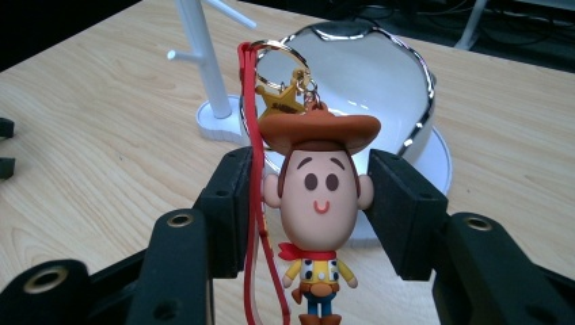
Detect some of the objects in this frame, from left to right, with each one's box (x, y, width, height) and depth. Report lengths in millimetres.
white stand: [167, 0, 89, 145]; 314 mm
silver-rimmed white bowl: [258, 22, 177, 140]; 244 mm
white stand: [454, 0, 34, 50]; 1358 mm

